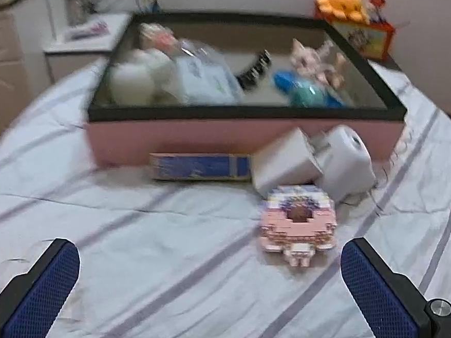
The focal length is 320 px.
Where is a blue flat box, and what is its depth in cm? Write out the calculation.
Position in the image: (199, 166)
Endpoints: (151, 167), (250, 168)
Span in the image = sqrt((250 - 151)**2 + (168 - 167)**2) = 99 px
Physical span ~ 7.9 cm
Depth = focal length * physical span / span in the image = 320 * 7.9 / 99 = 25.5 cm
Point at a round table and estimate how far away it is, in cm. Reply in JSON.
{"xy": [163, 304], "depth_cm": 17.5}
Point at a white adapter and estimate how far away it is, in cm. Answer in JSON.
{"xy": [284, 158], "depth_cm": 23.4}
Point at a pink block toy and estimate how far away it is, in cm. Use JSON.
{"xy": [298, 224], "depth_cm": 20.0}
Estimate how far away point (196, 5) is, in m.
1.317
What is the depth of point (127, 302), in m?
0.174
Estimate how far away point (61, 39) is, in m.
1.157
